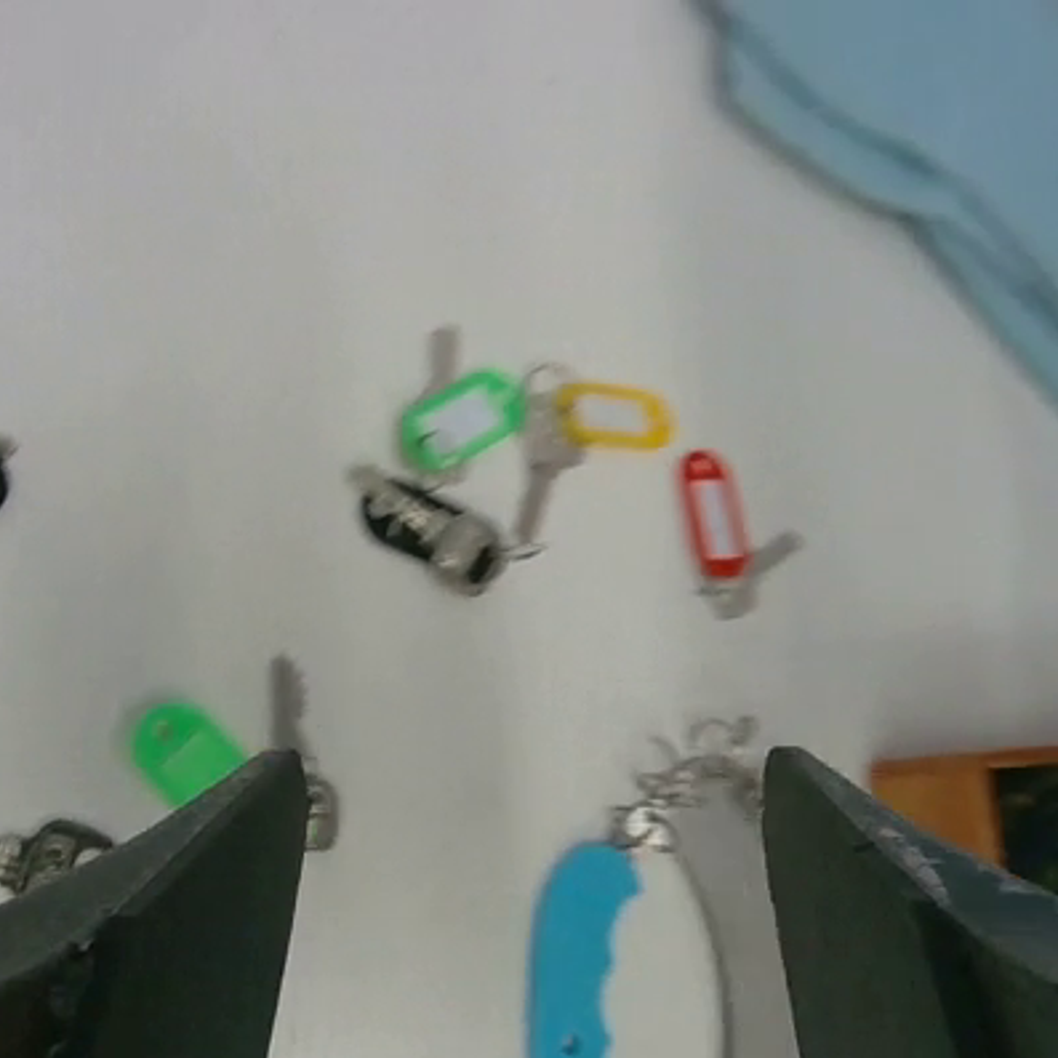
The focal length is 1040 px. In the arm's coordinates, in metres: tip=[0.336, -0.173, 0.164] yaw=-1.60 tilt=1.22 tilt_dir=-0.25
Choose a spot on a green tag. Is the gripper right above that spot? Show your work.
Green tag: at (177, 747)
Where the gripper would land: (243, 846)
Offset right in the picture ≈ -0.020 m
Offset up in the picture ≈ 0.024 m
Picture right, in the arm's axes = (cos(yaw), sin(yaw)) = (cos(-1.60), sin(-1.60)) = (-0.029, -1.000)
Picture up, in the arm's axes = (-sin(yaw), cos(yaw)) = (1.000, -0.029)
Move = offset right × picture right + offset up × picture up = -0.020 × (-0.029, -1.000) + 0.024 × (1.000, -0.029) = (0.025, 0.019) m
New position = tip + move = (0.336, -0.173) + (0.025, 0.019) = (0.361, -0.154) m
Length of the move = √(0.025² + 0.019²) = 0.031 m
Lined up (within 0.02 m)? 0.031 ≥ 0.02, so no
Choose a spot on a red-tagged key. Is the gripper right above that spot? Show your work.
Red-tagged key: at (704, 478)
Where the gripper would land: (243, 846)
Offset right in the picture ≈ 0.155 m
Offset up in the picture ≈ 0.137 m
Picture right, in the arm's axes = (cos(yaw), sin(yaw)) = (cos(-1.60), sin(-1.60)) = (-0.029, -1.000)
Picture up, in the arm's axes = (-sin(yaw), cos(yaw)) = (1.000, -0.029)
Move = offset right × picture right + offset up × picture up = 0.155 × (-0.029, -1.000) + 0.137 × (1.000, -0.029) = (0.133, -0.159) m
New position = tip + move = (0.336, -0.173) + (0.133, -0.159) = (0.469, -0.332) m
Length of the move = √(0.133² + (-0.159)²) = 0.207 m
Lined up (within 0.02 m)? 0.207 ≥ 0.02, so no
